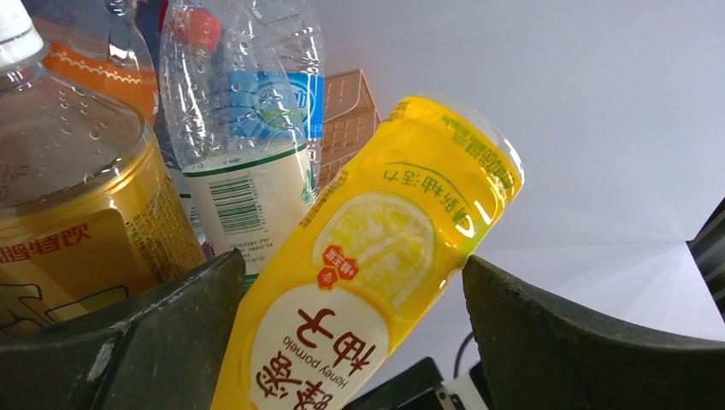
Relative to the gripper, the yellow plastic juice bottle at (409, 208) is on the right.
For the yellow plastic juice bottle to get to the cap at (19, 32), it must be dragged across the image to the left.
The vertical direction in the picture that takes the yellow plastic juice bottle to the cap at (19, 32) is up.
